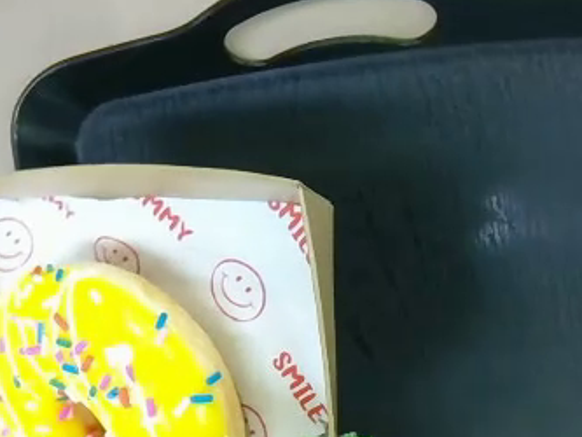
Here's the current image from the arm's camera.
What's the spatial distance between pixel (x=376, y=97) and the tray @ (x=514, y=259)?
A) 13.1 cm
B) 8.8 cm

B

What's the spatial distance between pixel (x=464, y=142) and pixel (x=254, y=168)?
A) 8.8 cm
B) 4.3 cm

A

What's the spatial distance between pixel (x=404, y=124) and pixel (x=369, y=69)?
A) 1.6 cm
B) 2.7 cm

B

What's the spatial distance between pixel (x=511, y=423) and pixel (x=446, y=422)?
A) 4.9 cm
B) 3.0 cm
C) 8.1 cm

B

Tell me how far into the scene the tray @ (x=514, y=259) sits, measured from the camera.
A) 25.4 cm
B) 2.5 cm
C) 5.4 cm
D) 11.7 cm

A

